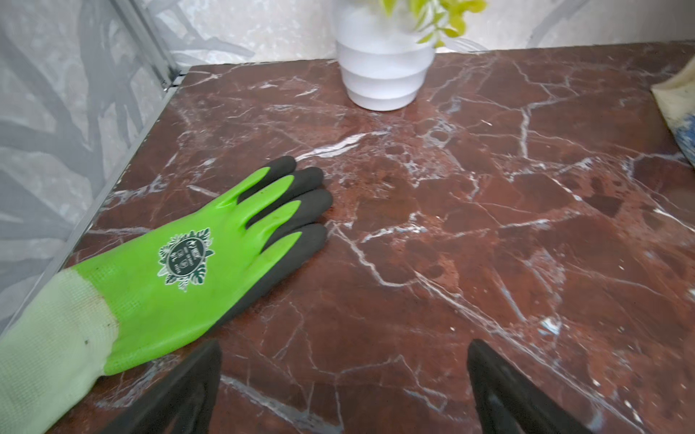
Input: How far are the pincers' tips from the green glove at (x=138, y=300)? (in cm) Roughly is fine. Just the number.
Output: 16
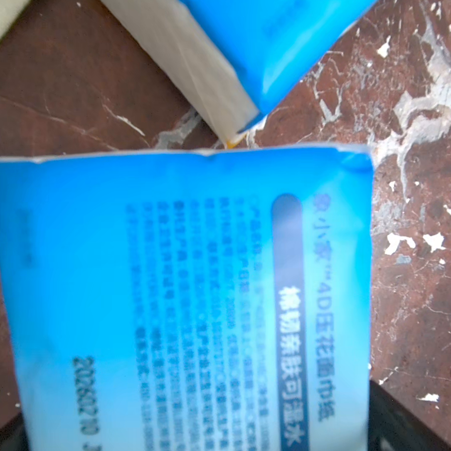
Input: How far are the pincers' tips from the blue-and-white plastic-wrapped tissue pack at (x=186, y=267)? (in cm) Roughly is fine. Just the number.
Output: 6
